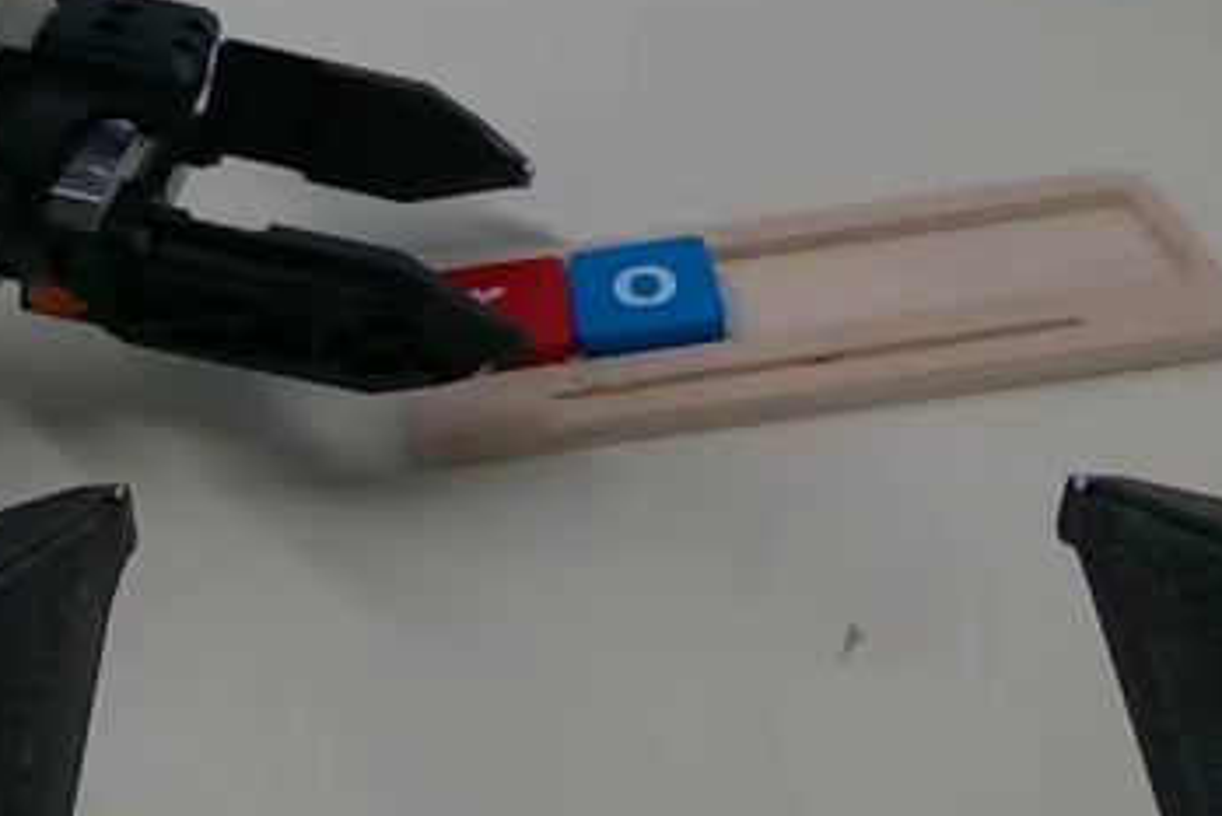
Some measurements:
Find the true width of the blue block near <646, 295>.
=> Approximately 3.0 cm
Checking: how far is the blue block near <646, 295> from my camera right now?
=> Approximately 28.7 cm
